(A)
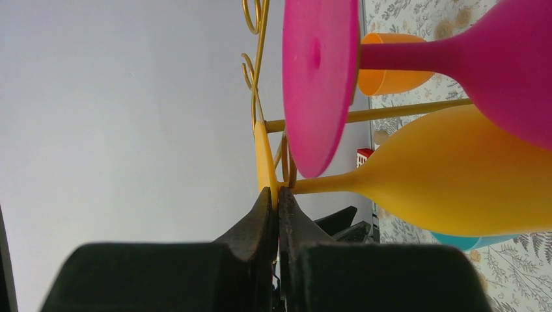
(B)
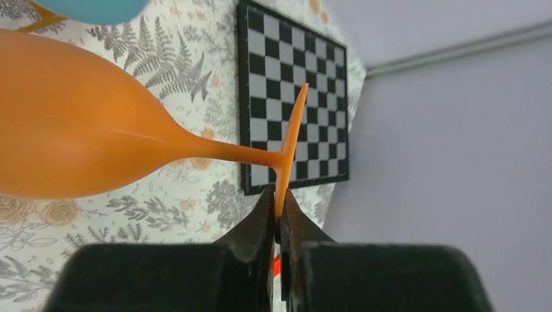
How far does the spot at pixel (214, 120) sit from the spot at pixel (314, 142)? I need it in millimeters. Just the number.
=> 222
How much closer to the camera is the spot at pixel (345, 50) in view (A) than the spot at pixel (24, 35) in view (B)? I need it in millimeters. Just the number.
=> 54
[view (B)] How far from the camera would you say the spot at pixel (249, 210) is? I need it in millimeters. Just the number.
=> 467
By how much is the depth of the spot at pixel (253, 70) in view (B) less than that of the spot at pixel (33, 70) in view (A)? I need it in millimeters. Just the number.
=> 200
